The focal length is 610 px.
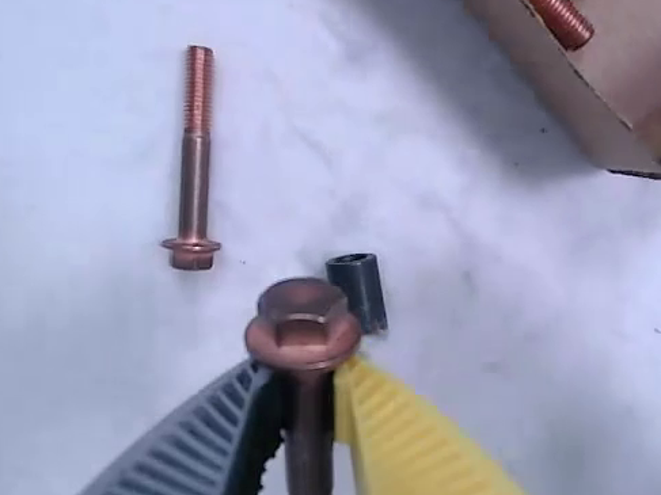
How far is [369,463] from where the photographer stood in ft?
0.310

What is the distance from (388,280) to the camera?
21.8 cm

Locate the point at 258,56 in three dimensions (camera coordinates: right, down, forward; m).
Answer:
(-0.024, -0.064, 0.204)

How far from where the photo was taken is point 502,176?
8.20 inches

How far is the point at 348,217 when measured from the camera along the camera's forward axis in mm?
214

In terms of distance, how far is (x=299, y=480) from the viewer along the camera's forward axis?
0.398ft

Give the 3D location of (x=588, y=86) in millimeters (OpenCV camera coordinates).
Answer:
(68, -43, 162)

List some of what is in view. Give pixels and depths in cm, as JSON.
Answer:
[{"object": "copper bolt", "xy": [304, 438], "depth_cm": 11.6}]

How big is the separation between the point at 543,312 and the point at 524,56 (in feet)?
0.290

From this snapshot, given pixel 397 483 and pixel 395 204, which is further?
pixel 395 204

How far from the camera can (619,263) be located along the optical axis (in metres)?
0.212

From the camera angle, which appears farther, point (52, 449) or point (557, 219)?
point (52, 449)

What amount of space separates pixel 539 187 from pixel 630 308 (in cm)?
5.4

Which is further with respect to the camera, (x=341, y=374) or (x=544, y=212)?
(x=544, y=212)

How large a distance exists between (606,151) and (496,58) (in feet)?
0.152

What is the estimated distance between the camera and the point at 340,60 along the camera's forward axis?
0.203 metres

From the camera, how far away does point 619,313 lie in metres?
0.216

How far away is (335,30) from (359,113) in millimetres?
28
